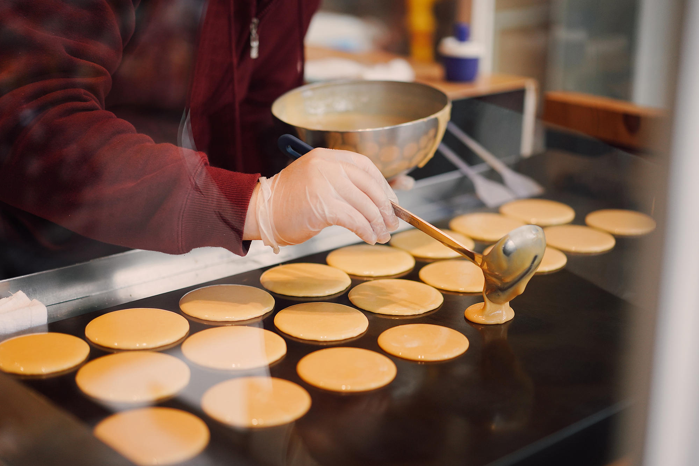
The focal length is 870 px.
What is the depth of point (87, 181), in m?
0.78
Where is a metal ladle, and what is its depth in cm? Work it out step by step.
Location: (494, 264)
Endpoints: (278, 144), (532, 274)
Apparent size = sqrt((532 - 278)^2 + (274 - 144)^2) = 285 px
Actual size ≈ 26.8 cm
Depth = focal length * actual size / apparent size = 870 * 26.8 / 285 = 81.8 cm
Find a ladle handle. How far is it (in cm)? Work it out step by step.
Location: (436, 234)
Endpoints: (390, 202), (481, 261)
Apparent size = sqrt((481 - 390)^2 + (261 - 202)^2) = 108 px
Actual size ≈ 10.4 cm
Depth = focal length * actual size / apparent size = 870 * 10.4 / 108 = 83.8 cm
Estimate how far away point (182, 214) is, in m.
0.79
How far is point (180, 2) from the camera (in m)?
0.81
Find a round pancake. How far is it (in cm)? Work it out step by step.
Location: (132, 377)
Endpoints: (75, 380), (188, 374)
Apparent size = sqrt((188 - 75)^2 + (380 - 374)^2) = 113 px
Actual size ≈ 9.6 cm
Depth = focal length * actual size / apparent size = 870 * 9.6 / 113 = 73.9 cm
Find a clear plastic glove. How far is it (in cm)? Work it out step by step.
Location: (321, 199)
Endpoints: (247, 211), (391, 191)
Apparent size = sqrt((391 - 247)^2 + (211 - 191)^2) = 145 px
Actual size ≈ 13.6 cm
Depth = focal length * actual size / apparent size = 870 * 13.6 / 145 = 81.6 cm
